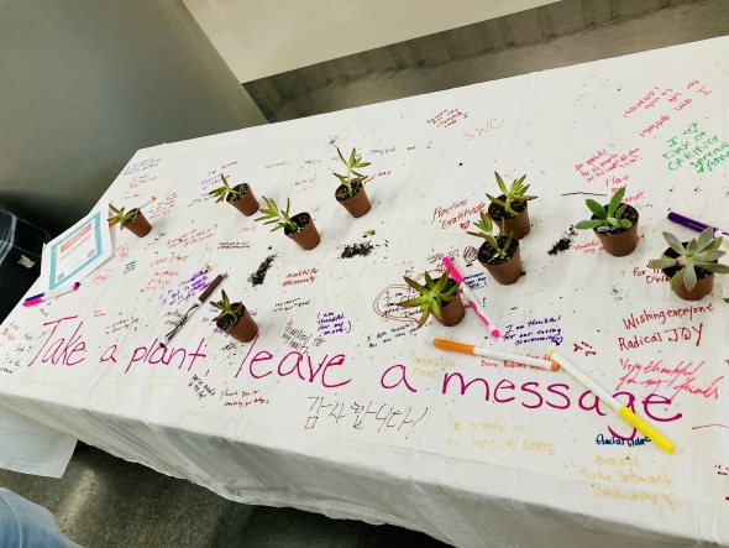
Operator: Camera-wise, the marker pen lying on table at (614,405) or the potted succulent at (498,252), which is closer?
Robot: The marker pen lying on table.
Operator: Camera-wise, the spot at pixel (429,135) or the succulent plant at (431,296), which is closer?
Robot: The succulent plant at (431,296).
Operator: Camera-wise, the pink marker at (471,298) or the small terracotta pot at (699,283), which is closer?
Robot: The small terracotta pot.
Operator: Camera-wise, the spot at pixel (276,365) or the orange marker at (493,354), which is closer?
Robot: The orange marker at (493,354).
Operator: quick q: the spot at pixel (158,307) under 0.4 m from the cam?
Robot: No.
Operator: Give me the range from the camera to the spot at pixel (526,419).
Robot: 0.688 m.
